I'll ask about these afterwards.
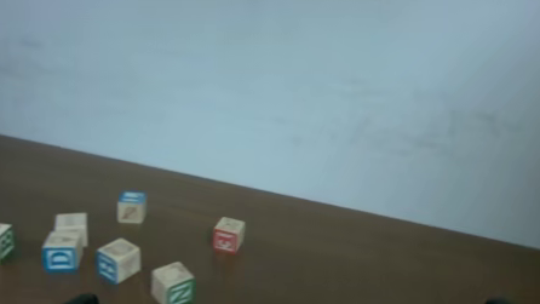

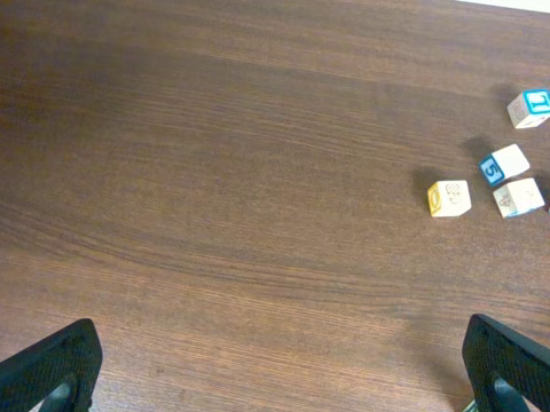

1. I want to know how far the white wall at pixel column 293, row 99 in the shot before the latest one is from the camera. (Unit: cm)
Approx. 60.7cm
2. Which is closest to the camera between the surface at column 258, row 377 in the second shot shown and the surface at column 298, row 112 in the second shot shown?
The surface at column 258, row 377 in the second shot shown
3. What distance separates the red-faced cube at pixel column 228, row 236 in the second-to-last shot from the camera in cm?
Approx. 47.7cm
